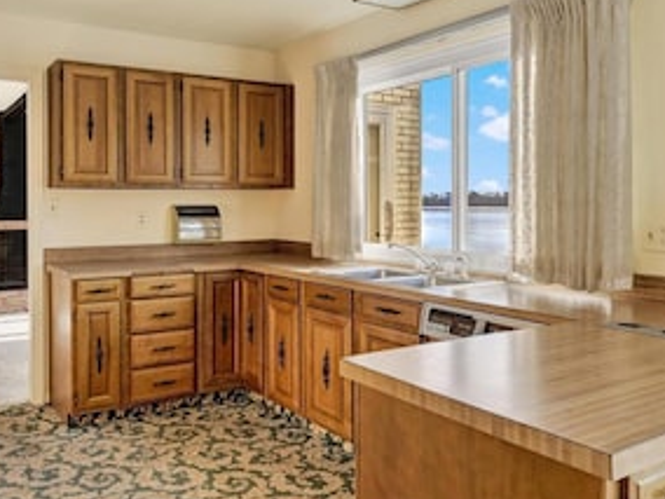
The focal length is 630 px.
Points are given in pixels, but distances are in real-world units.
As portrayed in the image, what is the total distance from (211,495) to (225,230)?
2.35 m

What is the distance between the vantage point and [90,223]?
4.26m

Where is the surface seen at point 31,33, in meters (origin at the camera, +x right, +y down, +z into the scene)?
(-2.01, -1.43, 3.94)

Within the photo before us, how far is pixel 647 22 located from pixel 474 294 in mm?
1341

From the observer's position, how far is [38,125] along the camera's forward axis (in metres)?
3.99

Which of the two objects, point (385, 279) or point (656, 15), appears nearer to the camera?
point (656, 15)

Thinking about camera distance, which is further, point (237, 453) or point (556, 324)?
point (237, 453)

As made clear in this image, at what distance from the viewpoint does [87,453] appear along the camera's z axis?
3345mm

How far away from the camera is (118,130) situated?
159 inches

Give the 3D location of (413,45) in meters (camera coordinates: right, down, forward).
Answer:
(0.47, -1.24, 3.82)

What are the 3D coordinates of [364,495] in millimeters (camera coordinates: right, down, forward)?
(70, 628, 1708)

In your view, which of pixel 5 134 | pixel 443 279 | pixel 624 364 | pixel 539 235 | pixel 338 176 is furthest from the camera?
pixel 5 134

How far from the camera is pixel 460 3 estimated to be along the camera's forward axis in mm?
3522

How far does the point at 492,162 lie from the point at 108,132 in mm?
2393

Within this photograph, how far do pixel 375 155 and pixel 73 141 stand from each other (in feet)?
6.58

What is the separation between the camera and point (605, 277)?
278 cm

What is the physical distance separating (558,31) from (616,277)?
1111 mm

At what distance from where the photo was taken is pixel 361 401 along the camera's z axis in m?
1.72

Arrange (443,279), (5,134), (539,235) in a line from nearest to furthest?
(539,235) < (443,279) < (5,134)

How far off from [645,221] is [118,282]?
9.14 ft

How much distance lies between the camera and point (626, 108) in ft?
8.93

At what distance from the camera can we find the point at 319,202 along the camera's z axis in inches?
174

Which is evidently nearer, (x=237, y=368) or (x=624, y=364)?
(x=624, y=364)
